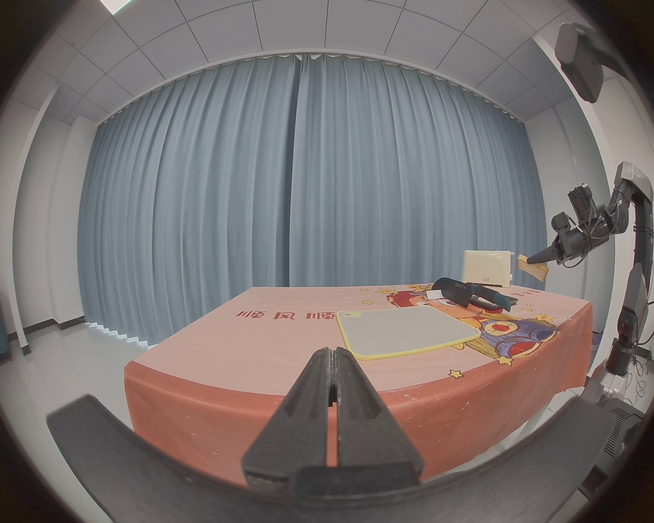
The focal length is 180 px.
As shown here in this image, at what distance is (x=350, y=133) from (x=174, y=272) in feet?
5.793

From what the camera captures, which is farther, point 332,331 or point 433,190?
point 433,190

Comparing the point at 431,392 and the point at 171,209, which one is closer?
the point at 431,392

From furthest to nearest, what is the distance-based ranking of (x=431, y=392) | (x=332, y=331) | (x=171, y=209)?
(x=171, y=209) > (x=332, y=331) > (x=431, y=392)

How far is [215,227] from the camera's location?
1.179 m

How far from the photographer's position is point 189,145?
3.531 ft

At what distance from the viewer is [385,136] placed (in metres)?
1.172

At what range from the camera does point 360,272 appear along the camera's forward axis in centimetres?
122.4

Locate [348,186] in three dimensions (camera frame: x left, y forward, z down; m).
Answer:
(-0.158, 1.177, -0.525)

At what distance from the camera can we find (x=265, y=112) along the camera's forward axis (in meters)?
1.091

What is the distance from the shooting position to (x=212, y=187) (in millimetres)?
1138

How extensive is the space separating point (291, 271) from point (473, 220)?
158.5 centimetres

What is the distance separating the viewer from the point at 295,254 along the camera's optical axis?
116.4cm

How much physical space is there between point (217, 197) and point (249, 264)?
578 millimetres

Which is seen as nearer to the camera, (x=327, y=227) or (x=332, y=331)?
(x=332, y=331)

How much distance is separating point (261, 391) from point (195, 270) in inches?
54.96

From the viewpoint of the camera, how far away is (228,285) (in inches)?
46.68

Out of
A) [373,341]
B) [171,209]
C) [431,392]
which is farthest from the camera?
[171,209]

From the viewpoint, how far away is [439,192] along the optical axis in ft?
4.014

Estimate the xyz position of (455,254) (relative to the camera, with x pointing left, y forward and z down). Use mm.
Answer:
(-1081, 1262, -58)

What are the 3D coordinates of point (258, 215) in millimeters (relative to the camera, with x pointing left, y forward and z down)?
(466, 1149, -315)

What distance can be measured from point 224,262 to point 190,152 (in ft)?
3.195

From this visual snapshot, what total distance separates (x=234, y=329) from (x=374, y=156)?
1355 mm
